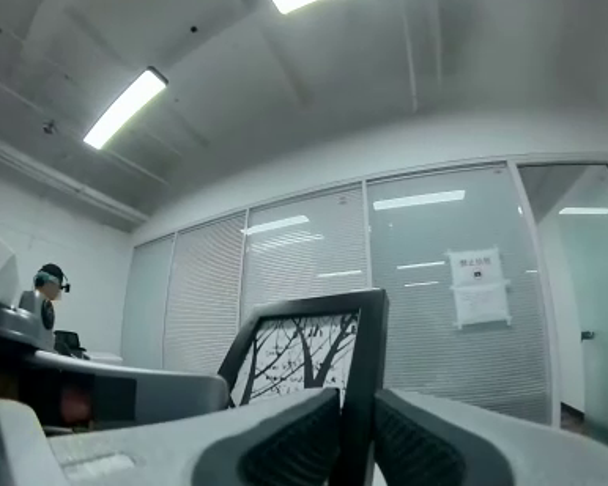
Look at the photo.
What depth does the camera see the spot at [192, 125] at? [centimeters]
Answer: 269.9 cm
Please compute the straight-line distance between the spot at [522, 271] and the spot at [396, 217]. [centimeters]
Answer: 91.1 cm
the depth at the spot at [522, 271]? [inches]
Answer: 42.6 in
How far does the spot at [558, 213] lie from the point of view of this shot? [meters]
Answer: 1.137 m
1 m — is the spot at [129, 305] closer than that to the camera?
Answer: No
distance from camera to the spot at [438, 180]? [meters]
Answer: 1.531 m
